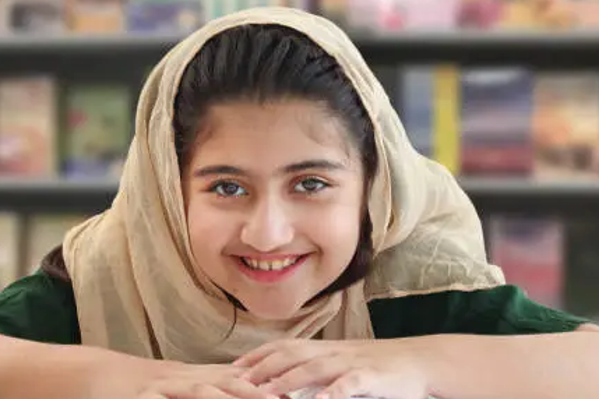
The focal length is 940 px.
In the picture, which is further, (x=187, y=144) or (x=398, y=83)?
(x=398, y=83)

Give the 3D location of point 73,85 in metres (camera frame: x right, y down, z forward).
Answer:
(-0.62, -0.31, 2.55)

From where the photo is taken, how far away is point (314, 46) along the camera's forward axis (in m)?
1.02

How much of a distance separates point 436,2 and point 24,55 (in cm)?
112

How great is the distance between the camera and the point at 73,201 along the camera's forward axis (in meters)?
2.68

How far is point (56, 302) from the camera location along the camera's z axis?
1.15 m

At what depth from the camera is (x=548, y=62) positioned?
8.65 ft

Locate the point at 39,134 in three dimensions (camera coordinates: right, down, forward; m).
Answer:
(-0.69, -0.17, 2.49)

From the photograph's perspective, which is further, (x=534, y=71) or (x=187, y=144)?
(x=534, y=71)

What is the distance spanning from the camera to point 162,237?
1.08 m

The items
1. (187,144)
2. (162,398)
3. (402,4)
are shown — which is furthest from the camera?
(402,4)

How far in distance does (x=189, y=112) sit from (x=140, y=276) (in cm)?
22

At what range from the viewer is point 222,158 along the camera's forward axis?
0.95 meters

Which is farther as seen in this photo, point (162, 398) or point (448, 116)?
point (448, 116)

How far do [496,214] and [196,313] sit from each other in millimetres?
1662

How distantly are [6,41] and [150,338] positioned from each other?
1544mm

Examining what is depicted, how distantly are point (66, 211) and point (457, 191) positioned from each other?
1.66 metres

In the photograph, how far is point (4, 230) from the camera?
2517mm

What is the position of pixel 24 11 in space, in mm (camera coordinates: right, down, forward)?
(-739, -505, 2513)

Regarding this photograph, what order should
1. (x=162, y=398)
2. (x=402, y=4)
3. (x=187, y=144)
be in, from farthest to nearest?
(x=402, y=4), (x=187, y=144), (x=162, y=398)

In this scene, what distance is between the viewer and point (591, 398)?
936 millimetres

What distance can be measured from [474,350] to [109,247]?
0.45m

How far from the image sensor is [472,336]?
0.98 metres
